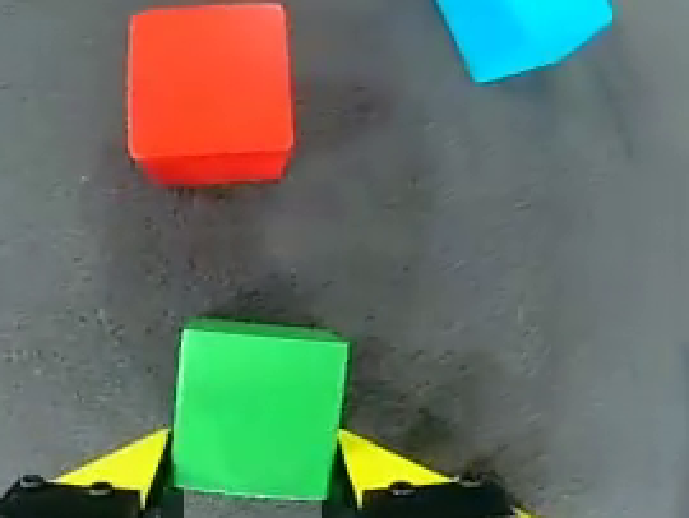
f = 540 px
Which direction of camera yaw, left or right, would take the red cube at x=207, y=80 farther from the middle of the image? right
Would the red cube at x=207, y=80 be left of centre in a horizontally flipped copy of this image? no
